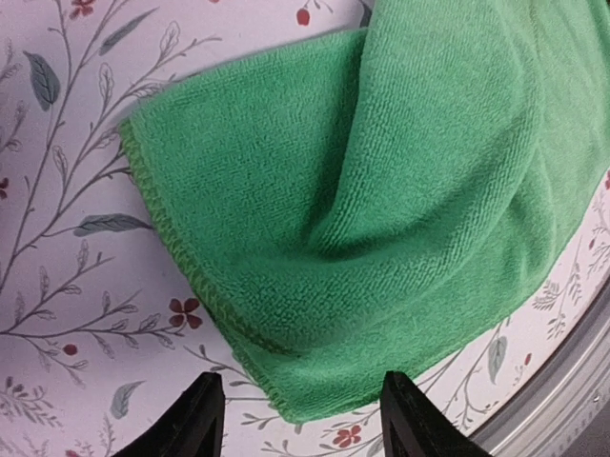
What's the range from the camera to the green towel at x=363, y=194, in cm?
approx. 10.0cm
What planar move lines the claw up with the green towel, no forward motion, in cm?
1.9cm to the right; 5.2cm up
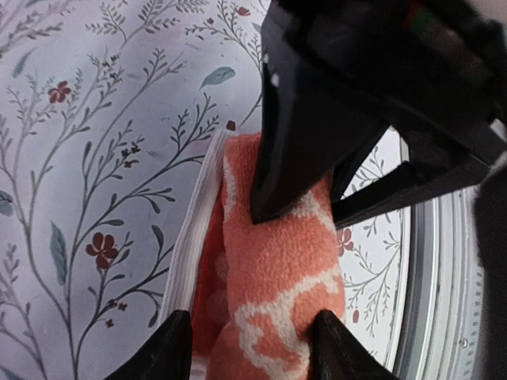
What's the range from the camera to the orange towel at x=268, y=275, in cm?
approx. 8.9cm
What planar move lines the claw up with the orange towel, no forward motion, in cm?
0.5cm to the right; 2.1cm up
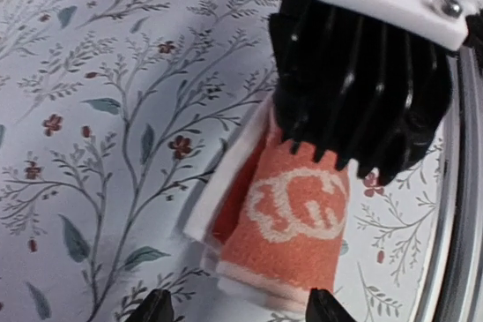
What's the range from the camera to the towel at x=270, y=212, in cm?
approx. 12.7cm
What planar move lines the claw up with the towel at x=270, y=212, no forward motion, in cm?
1.3cm to the right; 0.9cm up
